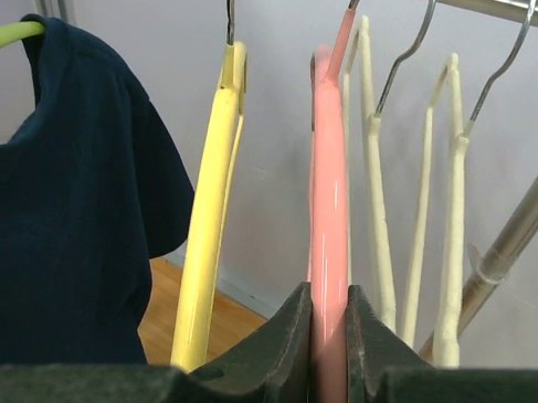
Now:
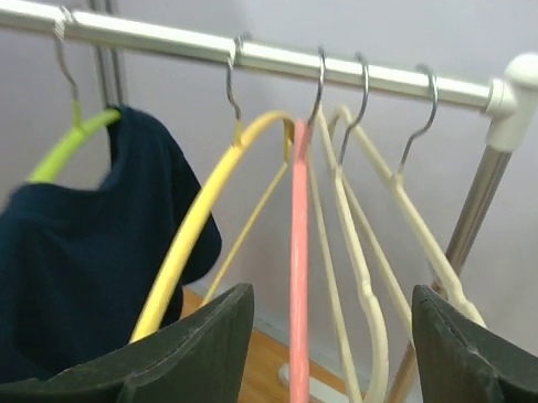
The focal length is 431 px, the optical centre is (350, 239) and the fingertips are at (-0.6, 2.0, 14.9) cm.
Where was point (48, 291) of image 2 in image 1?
out of view
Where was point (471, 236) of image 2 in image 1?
out of view
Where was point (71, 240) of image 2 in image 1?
out of view
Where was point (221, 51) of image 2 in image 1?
out of view
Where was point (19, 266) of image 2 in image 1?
out of view
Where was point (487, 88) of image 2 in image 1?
out of view
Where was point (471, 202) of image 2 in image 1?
out of view
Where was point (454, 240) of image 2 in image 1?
[513, 223]
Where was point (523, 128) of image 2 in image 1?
out of view
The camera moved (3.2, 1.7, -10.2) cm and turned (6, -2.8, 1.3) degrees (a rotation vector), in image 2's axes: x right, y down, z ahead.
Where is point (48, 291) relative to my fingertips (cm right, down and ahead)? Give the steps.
In image 1: out of view, so can't triangulate
Depth ≈ 25.9 cm
Right of the camera ≈ -18.4 cm
Down from the camera ≈ 3.2 cm
Offset = (right, down, depth) − fingertips = (-18.4, 3.2, 25.9) − (-0.6, 2.0, 14.9) = (-17.8, 1.2, 11.0) cm
If I closed now, would that point be between the fingertips? no
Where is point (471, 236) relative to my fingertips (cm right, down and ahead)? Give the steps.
In image 1: out of view, so can't triangulate
Depth ≈ 37.5 cm
Right of the camera = (x − centre x) × depth ÷ focal length = (471 − 350) × 37.5 ÷ 431 = 10.5 cm
Down from the camera = (y − centre y) × depth ÷ focal length = (236 − 239) × 37.5 ÷ 431 = -0.3 cm
Offset = (right, down, depth) − fingertips = (10.5, -0.3, 37.5) − (-0.6, 2.0, 14.9) = (11.1, -2.3, 22.6) cm
If I closed now, would that point be between the fingertips? no
